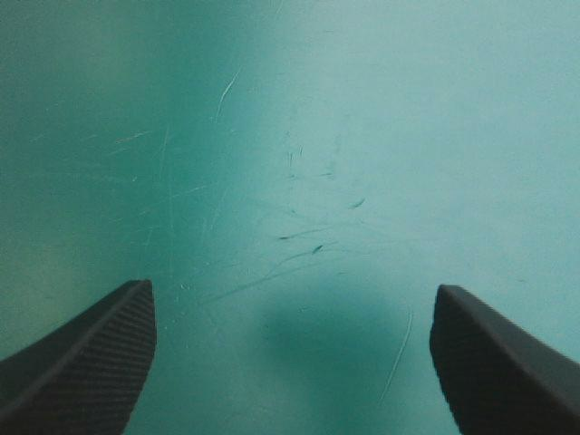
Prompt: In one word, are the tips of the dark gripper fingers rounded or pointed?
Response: Rounded

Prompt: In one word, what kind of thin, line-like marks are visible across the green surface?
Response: Scratches

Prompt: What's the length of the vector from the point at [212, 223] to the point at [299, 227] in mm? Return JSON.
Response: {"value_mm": 50}

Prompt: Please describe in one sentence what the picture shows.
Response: The picture shows a smooth green surface marked with scratches and scuffs, with two dark gripper fingers extending in from the lower corners.

